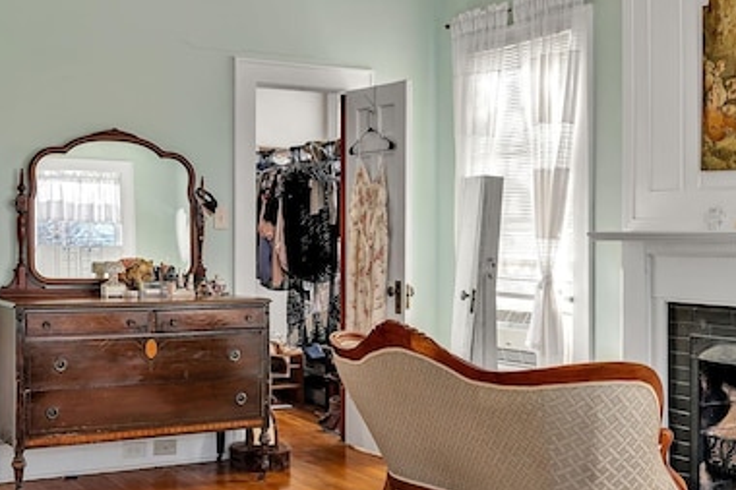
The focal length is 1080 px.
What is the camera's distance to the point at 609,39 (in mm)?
5386

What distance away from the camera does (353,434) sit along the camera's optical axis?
623cm

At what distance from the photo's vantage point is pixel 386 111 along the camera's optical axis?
5.97 metres

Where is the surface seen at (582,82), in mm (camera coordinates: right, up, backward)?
(1085, 825, -5470)

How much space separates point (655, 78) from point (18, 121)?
122 inches

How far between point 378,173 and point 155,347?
1684 millimetres

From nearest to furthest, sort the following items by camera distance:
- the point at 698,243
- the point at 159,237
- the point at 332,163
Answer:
the point at 698,243 → the point at 159,237 → the point at 332,163

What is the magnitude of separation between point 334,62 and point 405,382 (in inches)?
116

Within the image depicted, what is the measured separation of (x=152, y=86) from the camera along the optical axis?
5.69m

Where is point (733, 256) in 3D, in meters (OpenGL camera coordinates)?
(1.54, -0.05, -4.54)

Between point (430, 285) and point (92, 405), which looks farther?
point (430, 285)

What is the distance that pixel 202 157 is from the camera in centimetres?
583

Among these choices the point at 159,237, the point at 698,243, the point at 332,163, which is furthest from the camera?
the point at 332,163

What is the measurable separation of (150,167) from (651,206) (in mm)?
2558

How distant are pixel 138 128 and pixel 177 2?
28.3 inches

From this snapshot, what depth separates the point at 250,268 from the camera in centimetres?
592

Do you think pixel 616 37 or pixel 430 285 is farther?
pixel 430 285

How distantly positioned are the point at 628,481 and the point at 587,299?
2.16m

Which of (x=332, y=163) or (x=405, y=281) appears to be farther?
(x=332, y=163)

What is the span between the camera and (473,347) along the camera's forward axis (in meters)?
5.69

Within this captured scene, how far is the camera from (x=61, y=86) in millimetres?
5425

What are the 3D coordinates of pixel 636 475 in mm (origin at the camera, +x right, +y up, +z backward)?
(837, -720, -3353)

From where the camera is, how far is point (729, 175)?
4725 mm
